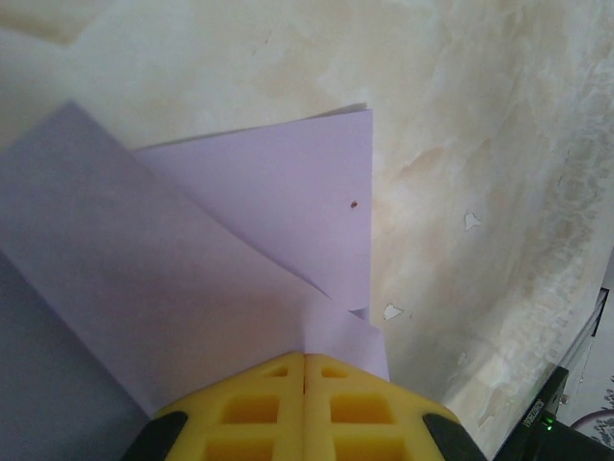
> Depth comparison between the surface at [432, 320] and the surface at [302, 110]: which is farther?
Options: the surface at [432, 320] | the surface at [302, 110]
the surface at [432, 320]
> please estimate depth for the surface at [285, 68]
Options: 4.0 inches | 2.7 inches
2.7 inches
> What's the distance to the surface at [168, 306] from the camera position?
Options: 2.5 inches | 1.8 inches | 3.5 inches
2.5 inches
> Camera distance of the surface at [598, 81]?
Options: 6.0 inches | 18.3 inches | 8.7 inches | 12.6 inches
8.7 inches
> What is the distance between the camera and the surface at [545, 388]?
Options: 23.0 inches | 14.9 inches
14.9 inches
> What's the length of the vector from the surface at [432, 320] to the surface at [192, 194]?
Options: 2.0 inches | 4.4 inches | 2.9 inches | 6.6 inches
4.4 inches
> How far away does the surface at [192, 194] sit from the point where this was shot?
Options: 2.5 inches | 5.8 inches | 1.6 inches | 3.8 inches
2.5 inches
